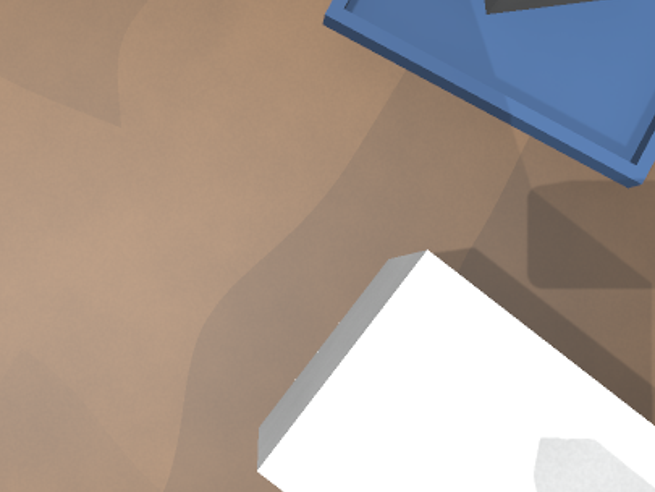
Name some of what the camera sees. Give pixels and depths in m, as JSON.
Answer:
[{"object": "tray", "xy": [573, 54], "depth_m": 0.293}, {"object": "block", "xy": [507, 484], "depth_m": 0.221}]

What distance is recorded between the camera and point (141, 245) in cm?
28.8

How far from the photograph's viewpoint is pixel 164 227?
0.288m

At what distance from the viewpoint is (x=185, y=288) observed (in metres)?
0.288

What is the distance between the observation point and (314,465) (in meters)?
0.219

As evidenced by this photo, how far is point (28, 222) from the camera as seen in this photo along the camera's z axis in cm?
28.6

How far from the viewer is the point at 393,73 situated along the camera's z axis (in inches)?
11.54

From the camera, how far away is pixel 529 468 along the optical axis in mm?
221
